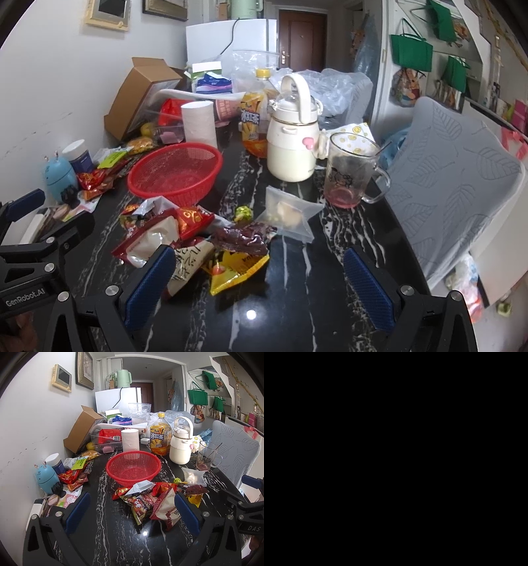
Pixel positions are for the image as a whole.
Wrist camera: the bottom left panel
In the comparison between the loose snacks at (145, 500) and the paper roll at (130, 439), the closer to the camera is the loose snacks.
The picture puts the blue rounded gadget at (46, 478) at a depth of 0.244 m.
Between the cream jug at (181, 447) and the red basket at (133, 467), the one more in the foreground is the cream jug.
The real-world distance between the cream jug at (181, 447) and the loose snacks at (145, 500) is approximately 0.252 m.
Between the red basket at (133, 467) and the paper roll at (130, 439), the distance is 0.114 m.
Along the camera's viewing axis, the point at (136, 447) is 0.435 m out.
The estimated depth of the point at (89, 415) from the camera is 0.432 m.
